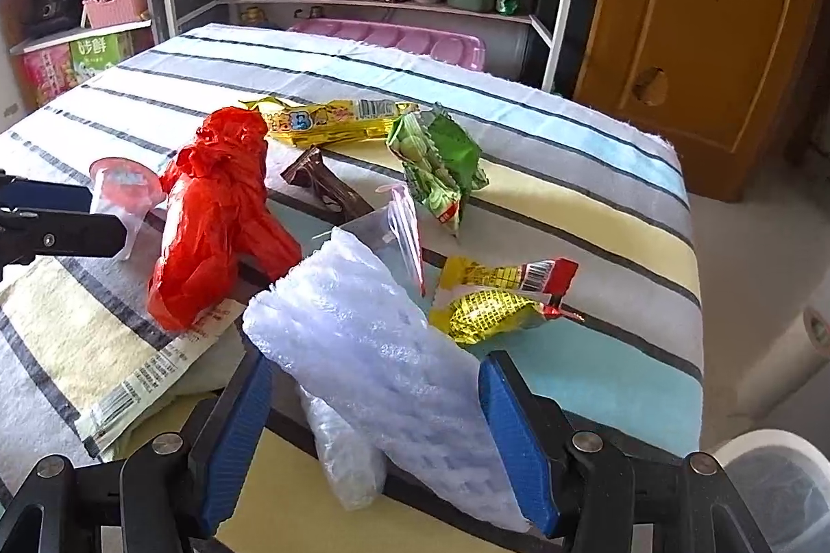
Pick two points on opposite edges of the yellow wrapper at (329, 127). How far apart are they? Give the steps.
Actual size ≈ 2.7 cm
Opposite edges: (329, 143), (330, 101)
Size in the image = √((330 − 329)² + (143 − 101)²) = 42 px
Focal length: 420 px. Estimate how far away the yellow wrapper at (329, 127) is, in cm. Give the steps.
Depth = focal length × actual size / size in the image = 420 × 2.7 / 42 = 27.0 cm
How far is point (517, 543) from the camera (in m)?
0.110
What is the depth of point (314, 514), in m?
0.118
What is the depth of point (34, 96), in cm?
111.0
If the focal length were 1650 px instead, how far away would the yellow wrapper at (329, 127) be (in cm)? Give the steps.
Depth = focal length × actual size / size in the image = 1650 × 2.7 / 42 = 106.1 cm
